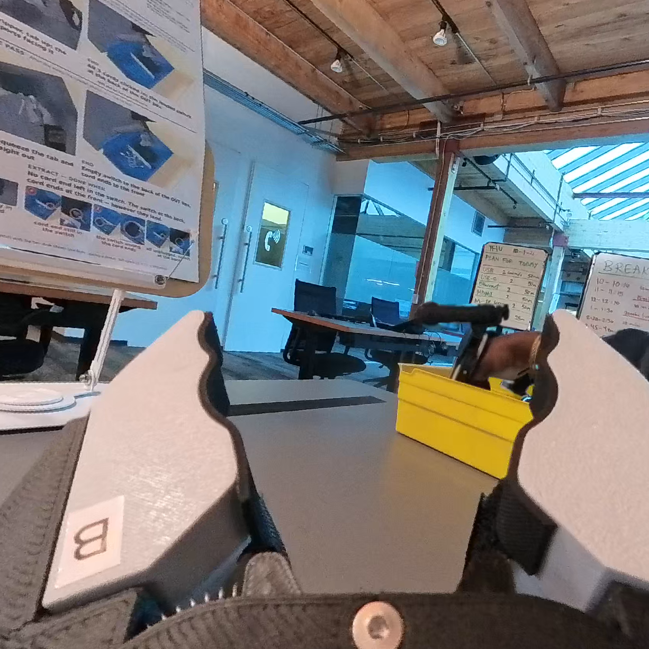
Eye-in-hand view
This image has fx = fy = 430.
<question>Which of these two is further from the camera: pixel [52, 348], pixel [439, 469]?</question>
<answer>Pixel [52, 348].</answer>
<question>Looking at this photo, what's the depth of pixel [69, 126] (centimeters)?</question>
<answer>50.1 centimeters.</answer>
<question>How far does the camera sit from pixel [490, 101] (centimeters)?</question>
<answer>457.2 centimeters.</answer>
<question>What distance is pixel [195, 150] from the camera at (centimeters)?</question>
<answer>60.4 centimeters.</answer>
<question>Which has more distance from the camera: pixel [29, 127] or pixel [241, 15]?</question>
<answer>Pixel [241, 15].</answer>
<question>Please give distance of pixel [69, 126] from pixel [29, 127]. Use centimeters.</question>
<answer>3.7 centimeters.</answer>
